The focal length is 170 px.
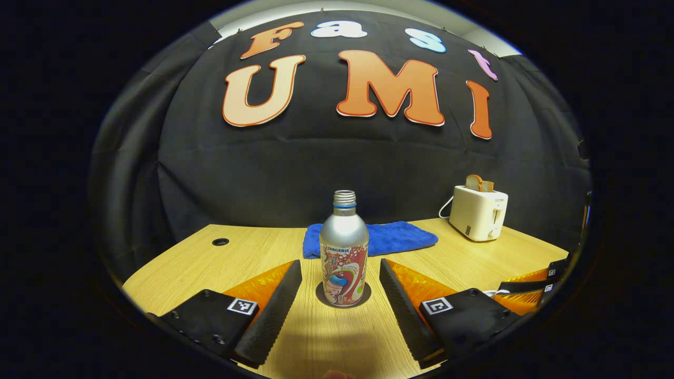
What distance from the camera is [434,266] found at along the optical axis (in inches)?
10.99

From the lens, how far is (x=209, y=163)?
1.432ft

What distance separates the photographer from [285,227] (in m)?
0.520

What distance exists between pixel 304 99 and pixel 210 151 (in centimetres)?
36.0

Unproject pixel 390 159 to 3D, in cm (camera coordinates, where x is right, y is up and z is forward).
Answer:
(16.0, 11.0, 46.8)

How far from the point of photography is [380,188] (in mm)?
495

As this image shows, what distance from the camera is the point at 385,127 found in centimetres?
43.5

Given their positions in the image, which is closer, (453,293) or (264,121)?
(453,293)

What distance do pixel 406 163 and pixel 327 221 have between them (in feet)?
1.293

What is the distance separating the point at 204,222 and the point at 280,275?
1.939ft

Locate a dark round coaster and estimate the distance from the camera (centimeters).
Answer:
[364, 296], 21.4 centimeters

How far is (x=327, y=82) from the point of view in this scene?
40.1cm

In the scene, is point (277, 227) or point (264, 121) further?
point (277, 227)

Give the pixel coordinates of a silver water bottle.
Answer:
(344, 252)

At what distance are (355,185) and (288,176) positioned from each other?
0.196 meters

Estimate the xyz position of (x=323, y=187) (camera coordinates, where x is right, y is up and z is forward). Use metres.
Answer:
(-0.037, 0.017, 0.483)

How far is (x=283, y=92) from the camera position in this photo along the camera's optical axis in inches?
15.99

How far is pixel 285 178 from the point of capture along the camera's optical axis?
0.471 m

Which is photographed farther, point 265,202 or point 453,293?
point 265,202
